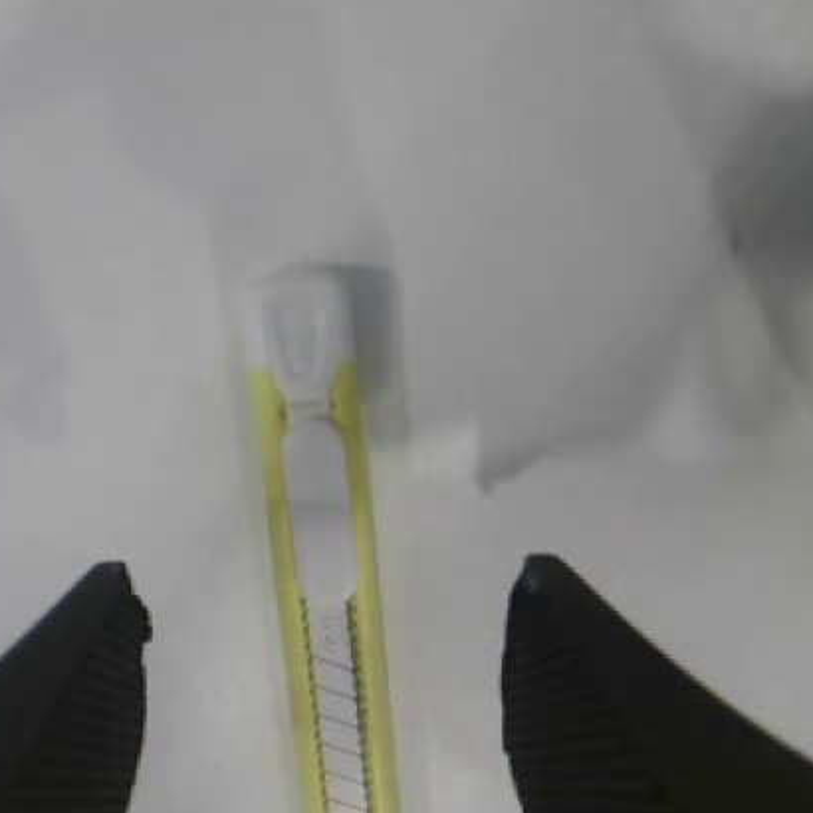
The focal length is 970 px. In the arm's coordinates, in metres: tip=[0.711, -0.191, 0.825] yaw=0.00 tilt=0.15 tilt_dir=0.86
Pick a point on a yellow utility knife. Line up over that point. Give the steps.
Yellow utility knife: pixel (326, 601)
Going straight down, the gripper lands at: (307, 528)
Error right in the image ≈ 0.002 m
Error up in the image ≈ -0.011 m
Image right, in the arm's axes = (cos(yaw), sin(yaw)) = (cos(0.00), sin(0.00)) = (1.000, 0.000)
Image up, in the arm's axes = (-sin(yaw), cos(yaw)) = (0.000, 1.000)
Move = error right × image right + error up × image up = 0.002 × (1.000, 0.000) + (-0.011) × (0.000, 1.000) = (0.002, -0.011) m
Goal = tip + move = (0.711, -0.191) + (0.002, -0.011) = (0.713, -0.202) m
Length of the move = √(0.002² + (-0.011)²) = 0.011 m
Lined up before moving (within 0.02 m)? 0.011 < 0.02, so yes
